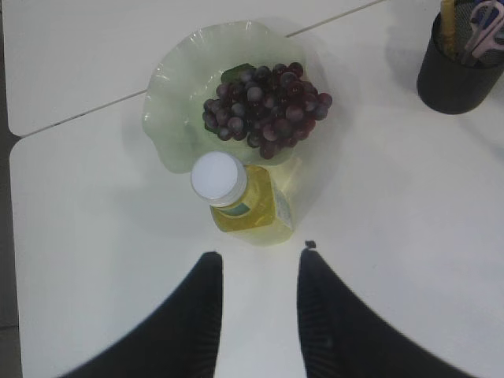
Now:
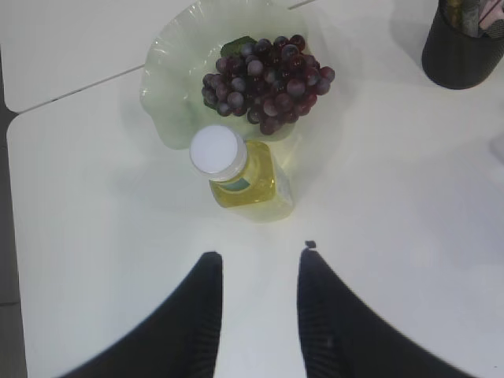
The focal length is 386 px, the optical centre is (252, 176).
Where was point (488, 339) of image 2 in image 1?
[490, 364]
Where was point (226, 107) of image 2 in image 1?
[226, 131]
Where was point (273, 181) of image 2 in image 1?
[273, 206]
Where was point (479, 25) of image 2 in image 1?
[472, 53]
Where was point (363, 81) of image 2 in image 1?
[360, 106]
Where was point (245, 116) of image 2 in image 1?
[245, 140]
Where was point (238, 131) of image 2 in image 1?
[238, 155]
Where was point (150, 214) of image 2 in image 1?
[150, 237]
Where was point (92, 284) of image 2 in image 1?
[91, 308]
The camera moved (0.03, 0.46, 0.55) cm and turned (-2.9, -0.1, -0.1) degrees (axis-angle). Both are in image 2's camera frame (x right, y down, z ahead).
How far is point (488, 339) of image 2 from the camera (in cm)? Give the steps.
Match in image 1: (490, 364)
Lens distortion: small
With the camera's turn undone = (490, 364) rotated by (2.9, 0.1, 0.1) degrees = (485, 341)
Shift in x = 485 - 488 = -3 px, too small to triangulate
Estimated depth: about 38.3 cm
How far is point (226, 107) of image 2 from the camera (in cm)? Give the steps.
Match in image 1: (226, 131)
Lens distortion: small
With the camera's turn undone = (226, 131) rotated by (2.9, 0.1, 0.1) degrees = (227, 111)
Shift in y = 111 - 107 = 4 px, too small to triangulate
Estimated depth: about 45.2 cm
